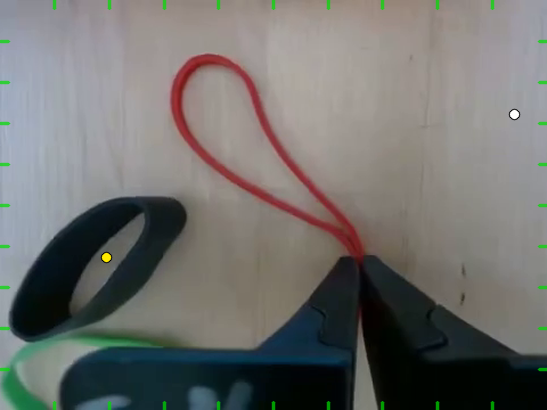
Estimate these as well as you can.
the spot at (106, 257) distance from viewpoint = 121 mm
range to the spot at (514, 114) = 85 mm
